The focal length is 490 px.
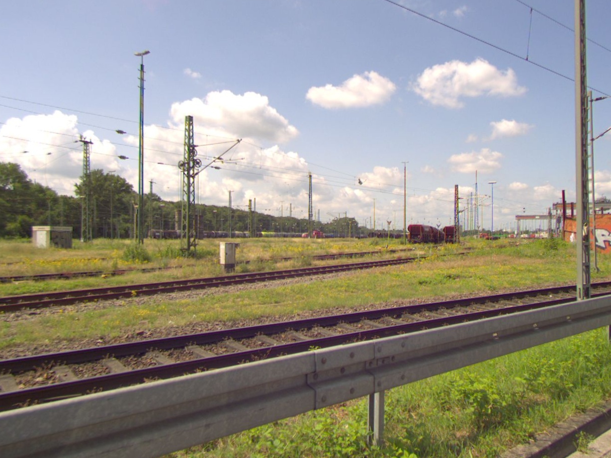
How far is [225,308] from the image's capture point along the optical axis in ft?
35.6

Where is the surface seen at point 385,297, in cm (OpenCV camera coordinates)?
(201, 168, 1251)

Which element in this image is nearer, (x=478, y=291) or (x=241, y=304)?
(x=241, y=304)

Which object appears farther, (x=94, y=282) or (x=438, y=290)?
(x=94, y=282)

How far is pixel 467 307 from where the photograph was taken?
11.8m

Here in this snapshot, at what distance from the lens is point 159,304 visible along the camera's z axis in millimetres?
11232

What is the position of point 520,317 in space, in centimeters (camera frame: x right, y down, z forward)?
(434, 172, 1007)

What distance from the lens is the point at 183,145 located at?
31.5 meters

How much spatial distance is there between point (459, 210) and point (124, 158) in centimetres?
5696

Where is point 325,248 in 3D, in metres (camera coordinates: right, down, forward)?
(1.88, 1.80, 46.70)

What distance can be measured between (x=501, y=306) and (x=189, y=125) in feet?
80.3

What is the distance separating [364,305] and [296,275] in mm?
9022

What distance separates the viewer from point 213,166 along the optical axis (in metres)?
33.0

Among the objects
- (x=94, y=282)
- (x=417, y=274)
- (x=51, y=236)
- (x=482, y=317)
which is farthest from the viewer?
(x=51, y=236)

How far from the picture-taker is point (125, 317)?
9.65 metres

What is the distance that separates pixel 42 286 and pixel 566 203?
44206mm

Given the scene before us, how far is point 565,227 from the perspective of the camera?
45997mm

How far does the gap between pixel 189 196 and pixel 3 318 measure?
71.6 feet

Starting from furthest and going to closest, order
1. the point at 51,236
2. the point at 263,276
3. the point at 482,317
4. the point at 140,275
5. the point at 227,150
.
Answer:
the point at 51,236 → the point at 227,150 → the point at 263,276 → the point at 140,275 → the point at 482,317

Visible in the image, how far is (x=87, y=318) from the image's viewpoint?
953 cm

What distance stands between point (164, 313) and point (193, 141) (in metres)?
23.1

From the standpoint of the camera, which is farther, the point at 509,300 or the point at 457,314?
the point at 509,300

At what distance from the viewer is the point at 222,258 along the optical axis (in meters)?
23.0
